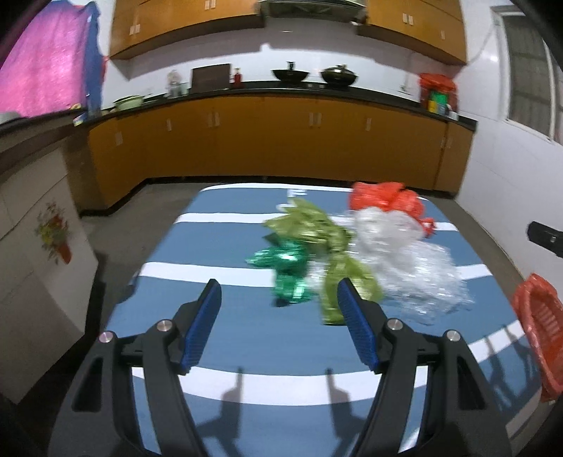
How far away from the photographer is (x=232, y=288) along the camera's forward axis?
0.225m

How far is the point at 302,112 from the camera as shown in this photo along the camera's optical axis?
1352 mm

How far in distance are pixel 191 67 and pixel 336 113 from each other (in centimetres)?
149.4

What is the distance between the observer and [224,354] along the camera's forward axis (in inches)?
6.29

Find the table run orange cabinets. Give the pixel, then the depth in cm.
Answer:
[274, 141], 147.8 cm

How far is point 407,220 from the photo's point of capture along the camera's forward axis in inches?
8.43

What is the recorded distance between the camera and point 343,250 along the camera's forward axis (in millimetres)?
221

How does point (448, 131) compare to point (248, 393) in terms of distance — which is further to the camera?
point (448, 131)

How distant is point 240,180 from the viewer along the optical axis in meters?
1.700

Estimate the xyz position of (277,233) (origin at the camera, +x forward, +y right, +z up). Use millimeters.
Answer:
(273, -6, -4)

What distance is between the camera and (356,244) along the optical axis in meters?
0.241

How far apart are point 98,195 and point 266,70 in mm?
1748

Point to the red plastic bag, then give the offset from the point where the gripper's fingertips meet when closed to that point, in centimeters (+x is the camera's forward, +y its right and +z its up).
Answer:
(387, 200), offset (19.6, 17.5, 8.4)

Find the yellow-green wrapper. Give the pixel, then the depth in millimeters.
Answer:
(317, 229), 250 millimeters

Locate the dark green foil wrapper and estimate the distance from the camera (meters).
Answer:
[285, 267], 0.228 meters

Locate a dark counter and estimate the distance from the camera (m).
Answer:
(282, 92), 1.275 m

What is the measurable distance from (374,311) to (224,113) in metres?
1.624

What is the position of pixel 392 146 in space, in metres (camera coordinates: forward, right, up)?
(1.422, 0.849, 0.648)

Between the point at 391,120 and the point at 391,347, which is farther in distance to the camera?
the point at 391,120

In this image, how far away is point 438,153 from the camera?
1386mm

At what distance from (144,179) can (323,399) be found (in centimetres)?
216.9

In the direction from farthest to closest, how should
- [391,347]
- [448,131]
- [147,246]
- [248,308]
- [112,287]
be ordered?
1. [448,131]
2. [147,246]
3. [112,287]
4. [248,308]
5. [391,347]
